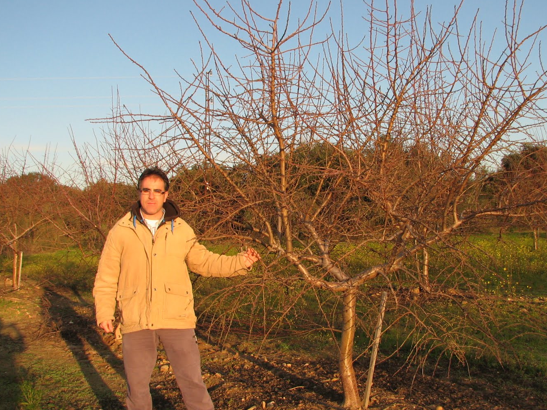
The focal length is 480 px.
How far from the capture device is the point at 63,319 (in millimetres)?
7203

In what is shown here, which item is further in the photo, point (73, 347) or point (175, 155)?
point (73, 347)

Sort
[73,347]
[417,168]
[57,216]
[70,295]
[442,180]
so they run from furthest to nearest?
[70,295] → [57,216] → [73,347] → [417,168] → [442,180]

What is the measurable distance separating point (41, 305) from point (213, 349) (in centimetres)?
461

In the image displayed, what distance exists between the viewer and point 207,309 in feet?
10.9

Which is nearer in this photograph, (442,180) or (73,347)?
(442,180)

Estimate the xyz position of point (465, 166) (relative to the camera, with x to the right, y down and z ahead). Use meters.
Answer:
(1.18, -0.24, 2.97)

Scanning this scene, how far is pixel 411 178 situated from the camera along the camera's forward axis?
11.5ft

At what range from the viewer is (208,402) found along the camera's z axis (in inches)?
112

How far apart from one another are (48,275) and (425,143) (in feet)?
33.7

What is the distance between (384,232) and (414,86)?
976 millimetres

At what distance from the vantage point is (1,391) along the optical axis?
13.9 ft

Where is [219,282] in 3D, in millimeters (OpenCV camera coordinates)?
(-956, 1387, 8484)

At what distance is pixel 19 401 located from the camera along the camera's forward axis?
13.0ft

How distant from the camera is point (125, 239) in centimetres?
288

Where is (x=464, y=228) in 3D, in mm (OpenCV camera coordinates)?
(1454, 181, 3647)

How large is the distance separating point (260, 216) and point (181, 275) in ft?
2.10

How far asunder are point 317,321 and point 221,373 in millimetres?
2144

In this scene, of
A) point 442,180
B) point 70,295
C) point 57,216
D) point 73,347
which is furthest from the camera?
point 70,295

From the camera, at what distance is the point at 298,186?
149 inches

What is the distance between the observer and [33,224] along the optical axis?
9.64 meters

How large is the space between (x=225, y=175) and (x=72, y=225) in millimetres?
5182

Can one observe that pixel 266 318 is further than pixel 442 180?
Yes
